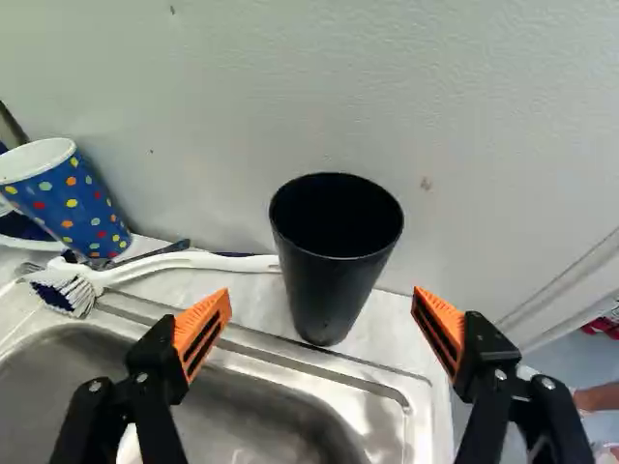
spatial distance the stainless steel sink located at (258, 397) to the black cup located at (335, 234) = 18 cm.
